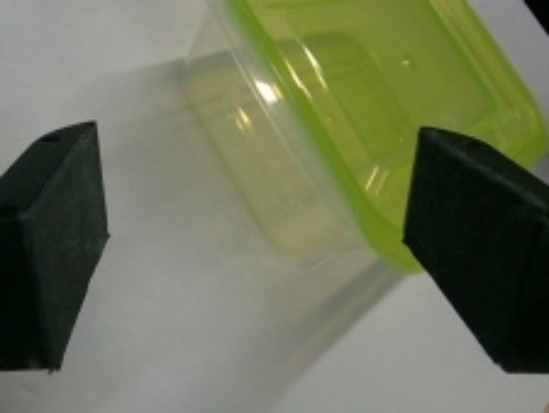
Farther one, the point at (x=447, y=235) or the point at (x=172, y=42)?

point at (x=172, y=42)

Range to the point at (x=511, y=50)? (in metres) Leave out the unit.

0.418

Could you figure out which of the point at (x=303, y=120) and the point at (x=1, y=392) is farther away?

point at (x=303, y=120)

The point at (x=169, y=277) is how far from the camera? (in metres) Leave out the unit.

0.154

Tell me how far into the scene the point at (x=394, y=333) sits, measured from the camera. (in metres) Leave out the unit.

0.206

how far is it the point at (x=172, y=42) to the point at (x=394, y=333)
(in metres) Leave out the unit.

0.137

